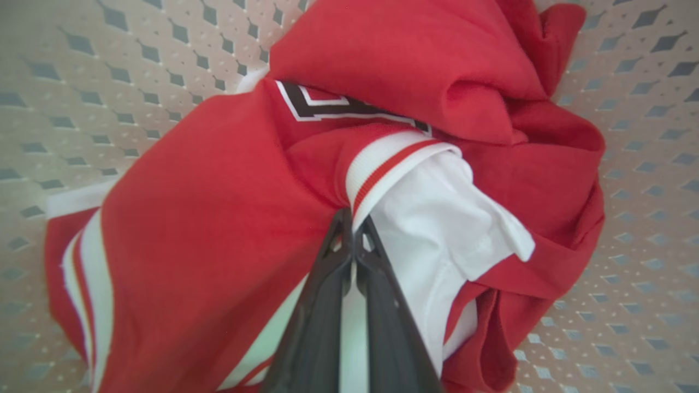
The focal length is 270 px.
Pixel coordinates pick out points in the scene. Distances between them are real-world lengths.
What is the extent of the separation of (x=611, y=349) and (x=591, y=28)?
0.136 meters

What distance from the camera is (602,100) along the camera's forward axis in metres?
0.122

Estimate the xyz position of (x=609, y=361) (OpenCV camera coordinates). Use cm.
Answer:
(9.9, 5.9, 9.4)

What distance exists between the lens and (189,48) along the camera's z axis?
0.386 feet

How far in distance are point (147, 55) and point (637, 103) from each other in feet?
0.708

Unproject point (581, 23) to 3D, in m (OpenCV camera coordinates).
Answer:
(0.104, -0.083, 0.111)

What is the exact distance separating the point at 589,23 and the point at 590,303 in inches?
4.91

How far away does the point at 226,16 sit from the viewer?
0.118 m

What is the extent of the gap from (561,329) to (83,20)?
22.3cm

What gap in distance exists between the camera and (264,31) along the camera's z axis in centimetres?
13.6

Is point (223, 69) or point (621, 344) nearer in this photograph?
point (621, 344)

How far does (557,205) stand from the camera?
11.9cm

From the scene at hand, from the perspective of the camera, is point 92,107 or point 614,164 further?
point 614,164

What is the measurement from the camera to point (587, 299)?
0.115 m

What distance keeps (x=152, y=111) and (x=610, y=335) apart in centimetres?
22.5

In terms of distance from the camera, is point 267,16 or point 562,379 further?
point 267,16

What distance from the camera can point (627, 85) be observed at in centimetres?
11.1

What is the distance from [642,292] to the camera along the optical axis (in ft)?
0.328

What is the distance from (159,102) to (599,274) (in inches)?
8.84

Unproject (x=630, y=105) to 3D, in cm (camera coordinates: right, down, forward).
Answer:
(12.9, -4.7, 11.3)

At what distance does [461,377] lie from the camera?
125 millimetres
